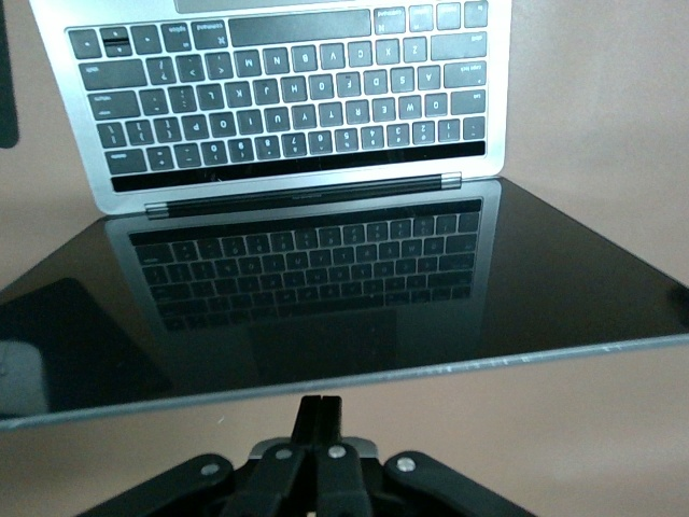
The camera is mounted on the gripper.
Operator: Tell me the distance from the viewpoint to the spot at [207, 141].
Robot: 29.0 cm.
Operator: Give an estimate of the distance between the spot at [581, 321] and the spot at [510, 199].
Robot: 14.6 cm.
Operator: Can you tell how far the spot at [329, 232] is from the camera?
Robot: 25.5 cm.
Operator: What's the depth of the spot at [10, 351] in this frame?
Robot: 16.3 cm.
